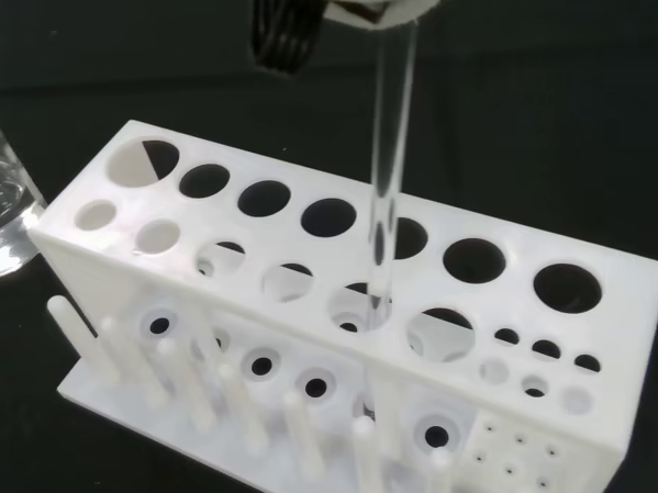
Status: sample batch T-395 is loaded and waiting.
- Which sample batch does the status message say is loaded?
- The loaded sample batch is T-395.
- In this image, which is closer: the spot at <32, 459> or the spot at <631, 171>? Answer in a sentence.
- Out of the spot at <32, 459> and the spot at <631, 171>, closest to the camera is the spot at <32, 459>.
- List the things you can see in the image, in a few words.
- White test tube rack, clear tube, part of a clear glass-like object, dark surface
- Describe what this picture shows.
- A clear, thin tube hangs down in front of a white plastic test tube rack on a dark surface, with part of a clear glass-like object at the left edge.
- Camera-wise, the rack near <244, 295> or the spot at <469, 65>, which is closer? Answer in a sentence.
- Between the rack near <244, 295> and the spot at <469, 65>, the one that comes first in depth is the rack near <244, 295>.
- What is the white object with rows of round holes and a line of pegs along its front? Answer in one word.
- Rack
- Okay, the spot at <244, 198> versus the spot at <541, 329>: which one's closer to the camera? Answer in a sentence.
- When the spot at <244, 198> and the spot at <541, 329> are compared by distance to the camera, the closer is the spot at <541, 329>.
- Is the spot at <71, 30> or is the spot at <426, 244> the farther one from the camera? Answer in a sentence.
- Between the spot at <71, 30> and the spot at <426, 244>, the one lying at greater depth is the spot at <71, 30>.
